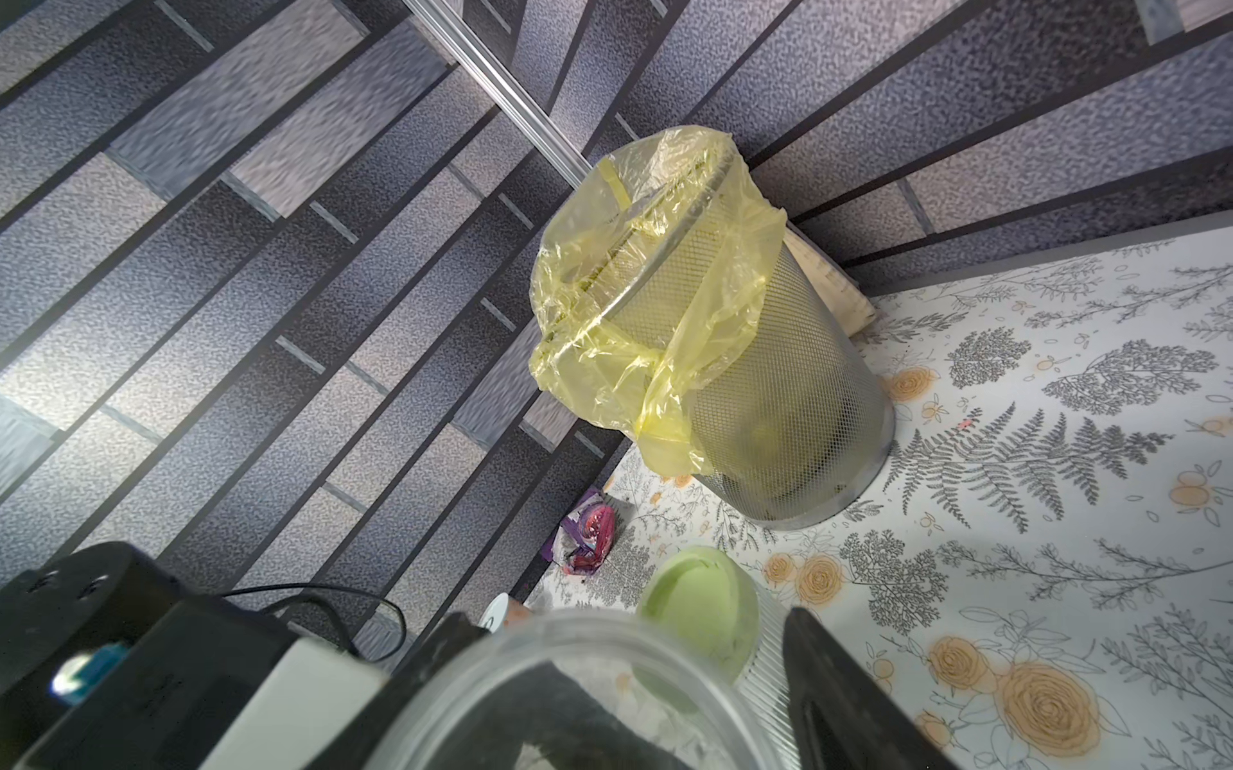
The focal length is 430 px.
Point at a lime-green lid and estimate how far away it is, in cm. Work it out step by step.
Pixel: (700, 595)
Opposite edges: (659, 567), (756, 639)
Size in the image = √((756 - 659)² + (639 - 567)²) = 121 px
Physical size ≈ 7.3 cm
Distance from the camera = focal length · physical size / size in the image = 430 · 7.3 / 121 = 25.9 cm
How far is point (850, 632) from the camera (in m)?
0.315
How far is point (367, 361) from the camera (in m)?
0.659
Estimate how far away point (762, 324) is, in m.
0.316
